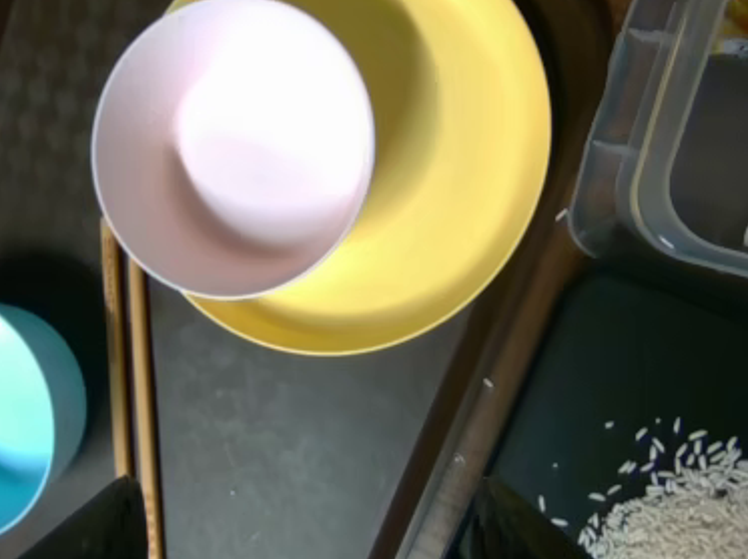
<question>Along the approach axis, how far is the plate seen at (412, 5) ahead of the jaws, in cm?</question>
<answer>approx. 23.8 centimeters</answer>
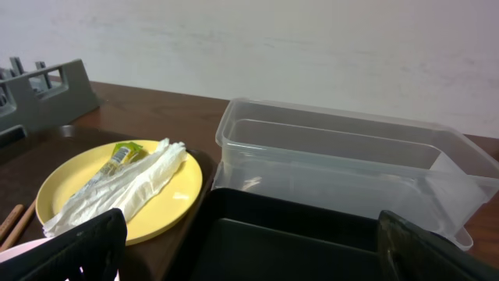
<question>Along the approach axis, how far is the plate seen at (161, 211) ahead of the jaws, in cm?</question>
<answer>approx. 16.7 centimeters</answer>
